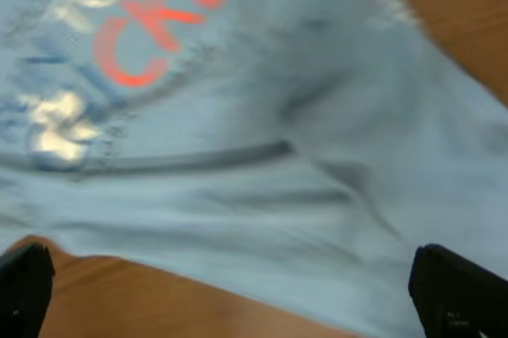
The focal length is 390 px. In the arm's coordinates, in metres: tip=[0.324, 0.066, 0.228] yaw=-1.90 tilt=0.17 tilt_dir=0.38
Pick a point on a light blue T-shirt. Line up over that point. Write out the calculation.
Light blue T-shirt: at (177, 106)
Spot straight below the gripper: (264, 80)
Offset right in the picture ~ -0.075 m
Offset up in the picture ~ -0.026 m
Picture right, in the arm's axes = (cos(yaw), sin(yaw)) = (cos(-1.90), sin(-1.90)) = (-0.323, -0.946)
Picture up, in the arm's axes = (-sin(yaw), cos(yaw)) = (0.946, -0.323)
Move = offset right * picture right + offset up * picture up = -0.075 * (-0.323, -0.946) + (-0.026) * (0.946, -0.323) = (0.000, 0.079) m
Target = tip + move = (0.324, 0.066) + (0.000, 0.079) = (0.324, 0.145) m
Distance to move = sqrt(0.000**2 + 0.079**2) = 0.079 m
Lined up before the move (within 0.02 m)? 0.079 >= 0.02, so no
